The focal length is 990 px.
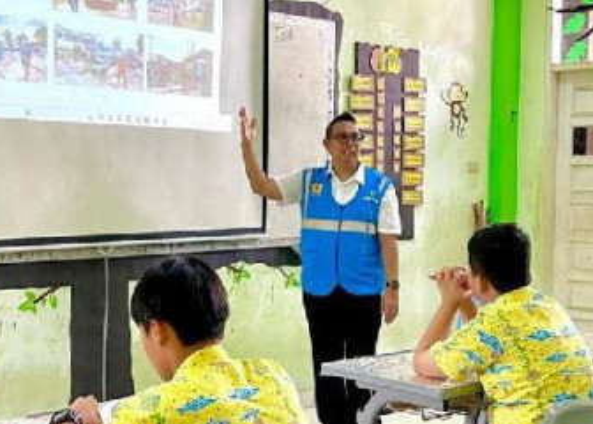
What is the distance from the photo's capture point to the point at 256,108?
523cm

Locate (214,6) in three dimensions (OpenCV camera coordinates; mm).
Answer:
(-413, -1032, 4970)

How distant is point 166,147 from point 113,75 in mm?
457

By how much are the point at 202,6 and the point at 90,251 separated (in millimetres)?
1340

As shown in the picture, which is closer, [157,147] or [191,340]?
[191,340]

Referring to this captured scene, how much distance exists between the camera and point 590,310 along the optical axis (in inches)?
265

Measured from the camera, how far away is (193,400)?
166cm

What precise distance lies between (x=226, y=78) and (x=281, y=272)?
1.14 meters

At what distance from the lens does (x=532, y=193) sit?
22.6 feet

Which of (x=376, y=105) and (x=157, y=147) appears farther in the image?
(x=376, y=105)

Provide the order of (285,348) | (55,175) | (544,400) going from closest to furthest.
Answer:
(544,400) < (55,175) < (285,348)

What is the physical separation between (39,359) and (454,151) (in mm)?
3237

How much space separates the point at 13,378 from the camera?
437 centimetres

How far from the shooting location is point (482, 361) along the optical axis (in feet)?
8.77

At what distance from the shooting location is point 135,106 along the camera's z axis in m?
4.66

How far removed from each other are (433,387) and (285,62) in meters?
3.05

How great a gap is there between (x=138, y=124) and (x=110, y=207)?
418 mm

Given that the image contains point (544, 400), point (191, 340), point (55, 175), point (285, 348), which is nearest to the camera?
point (191, 340)

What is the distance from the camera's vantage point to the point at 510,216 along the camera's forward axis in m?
6.95

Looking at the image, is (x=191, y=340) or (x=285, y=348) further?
(x=285, y=348)

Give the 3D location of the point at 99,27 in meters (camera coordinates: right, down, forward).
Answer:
(-0.89, -0.84, 4.48)

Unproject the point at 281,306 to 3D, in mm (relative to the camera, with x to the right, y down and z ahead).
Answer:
(-84, 525, 5510)

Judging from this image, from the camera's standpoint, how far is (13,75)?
4.21m
